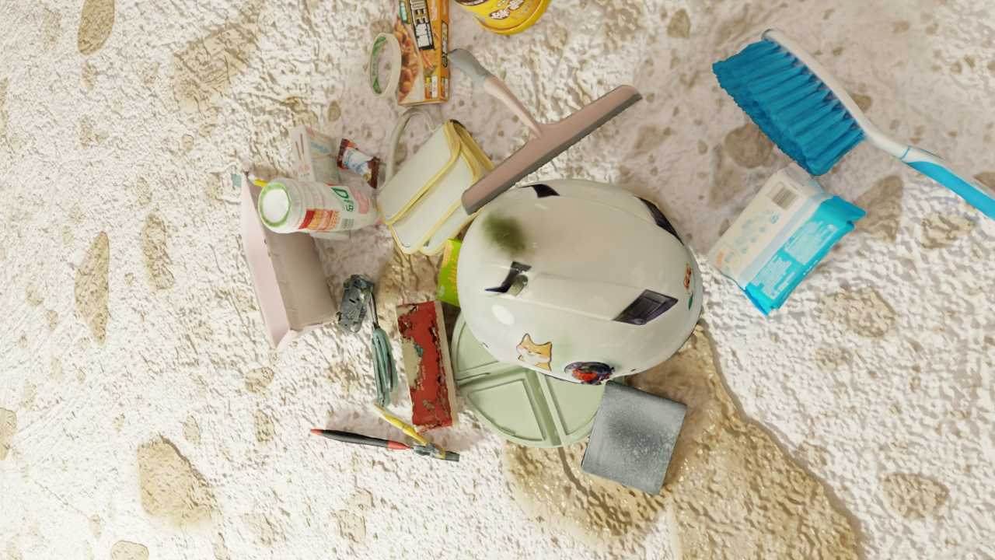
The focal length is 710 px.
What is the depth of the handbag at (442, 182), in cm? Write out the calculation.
Opposite edges: (455, 120), (406, 253)
True span ≈ 19.1 cm
Span in the image = sqrt((455 - 406)^2 + (253 - 120)^2) = 142 px
Depth = focal length * true span / span in the image = 710 * 19.1 / 142 = 95.5 cm
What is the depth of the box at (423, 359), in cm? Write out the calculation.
Opposite edges: (418, 302), (437, 428)
True span ≈ 16.8 cm
Span in the image = sqrt((437 - 418)^2 + (428 - 302)^2) = 127 px
Depth = focal length * true span / span in the image = 710 * 16.8 / 127 = 93.9 cm
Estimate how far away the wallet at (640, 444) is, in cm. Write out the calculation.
Opposite edges: (648, 392), (619, 483)
True span ≈ 11.2 cm
Span in the image = sqrt((648 - 619)^2 + (483 - 392)^2) = 96 px
Depth = focal length * true span / span in the image = 710 * 11.2 / 96 = 82.8 cm
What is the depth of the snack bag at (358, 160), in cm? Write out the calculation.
Opposite edges: (342, 138), (376, 188)
True span ≈ 8.6 cm
Span in the image = sqrt((376 - 342)^2 + (188 - 138)^2) = 60 px
Depth = focal length * true span / span in the image = 710 * 8.6 / 60 = 101.8 cm
